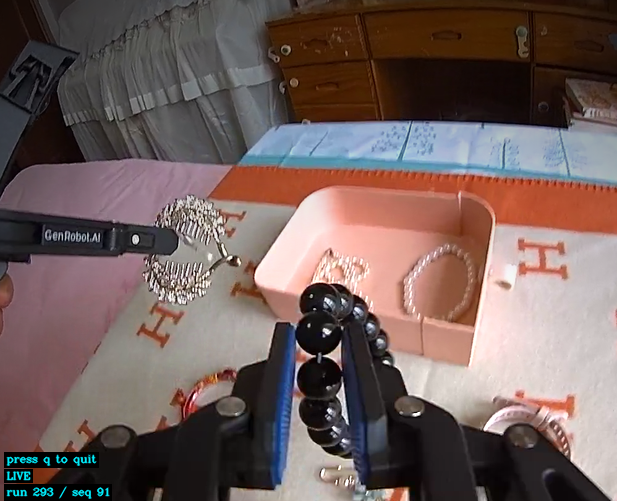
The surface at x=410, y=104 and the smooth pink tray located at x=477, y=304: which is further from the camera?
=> The surface at x=410, y=104.
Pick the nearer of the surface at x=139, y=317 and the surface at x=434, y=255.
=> The surface at x=434, y=255.
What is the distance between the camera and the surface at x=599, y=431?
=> ~17.5 centimetres.
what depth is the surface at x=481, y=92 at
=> ~126.2 centimetres.
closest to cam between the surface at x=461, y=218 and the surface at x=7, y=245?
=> The surface at x=7, y=245.
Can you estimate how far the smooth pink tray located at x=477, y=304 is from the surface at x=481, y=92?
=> ~132.6 centimetres.
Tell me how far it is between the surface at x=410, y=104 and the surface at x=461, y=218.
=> ~116.4 centimetres.
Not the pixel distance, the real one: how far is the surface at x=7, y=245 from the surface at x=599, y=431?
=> ~34.9 centimetres.
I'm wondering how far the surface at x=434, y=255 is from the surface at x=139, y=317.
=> ~30.5 centimetres.
